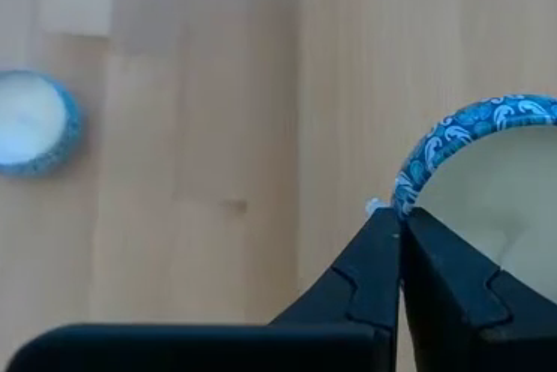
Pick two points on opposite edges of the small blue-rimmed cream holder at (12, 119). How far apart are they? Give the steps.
True size ≈ 6.2 cm
Edges: (17, 71), (17, 176)
Apparent size = 176 − 71 = 105 px
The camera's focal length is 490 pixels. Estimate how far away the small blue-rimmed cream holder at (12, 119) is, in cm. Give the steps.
Depth = focal length × true size / apparent size = 490 × 6.2 / 105 = 28.9 cm
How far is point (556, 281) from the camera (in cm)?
11.1
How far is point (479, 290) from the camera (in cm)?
6.8
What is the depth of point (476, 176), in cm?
10.9
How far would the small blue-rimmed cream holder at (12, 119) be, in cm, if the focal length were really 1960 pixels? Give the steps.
Depth = focal length × true size / apparent size = 1960 × 6.2 / 105 = 115.7 cm
